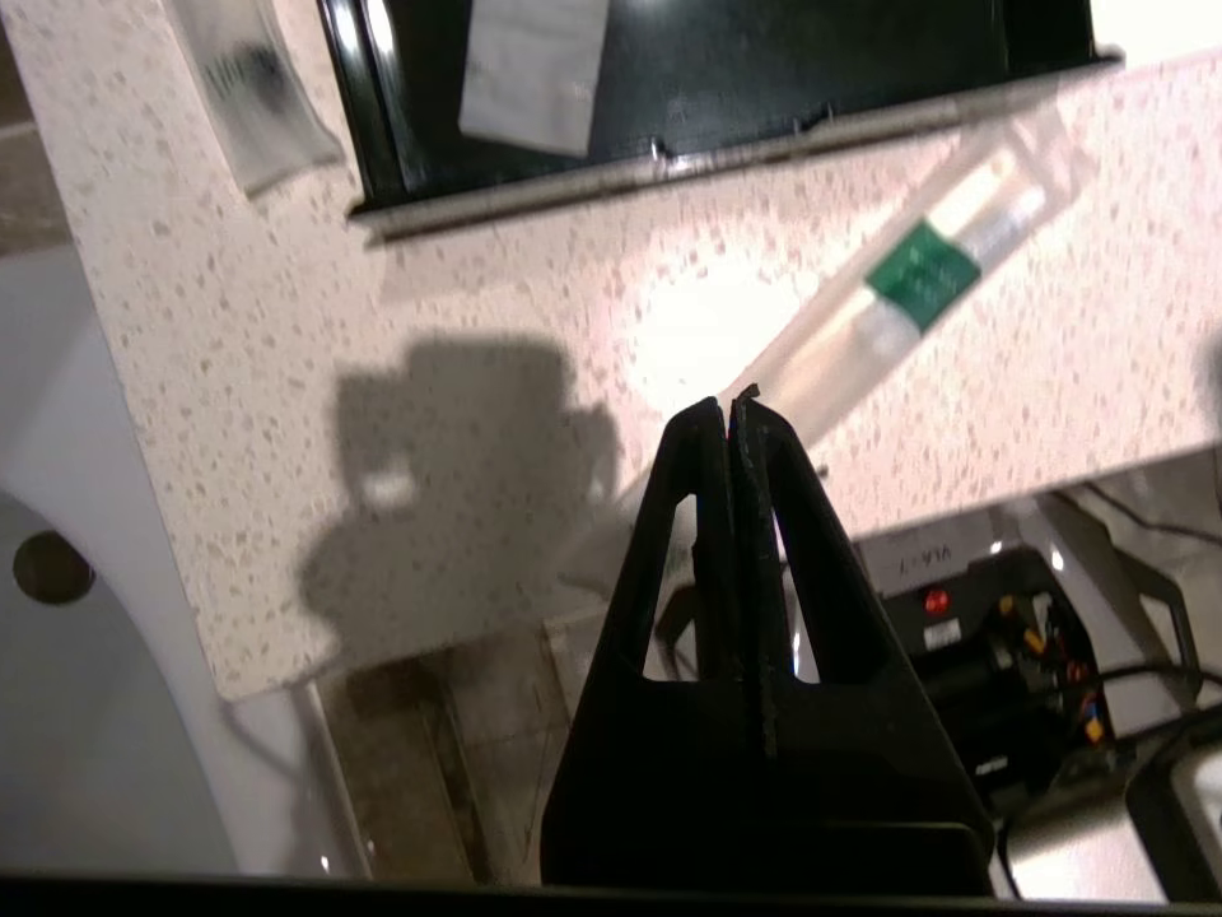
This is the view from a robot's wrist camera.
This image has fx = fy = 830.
How much is the width of the green label? Measure in centimeters. Return JSON. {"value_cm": 2.5}
If I drew a straight line from the green label at pixel (x=926, y=271) to the bathtub at pixel (x=54, y=753), how long would it be? Measure in centimeters. Return JSON. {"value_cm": 107.4}
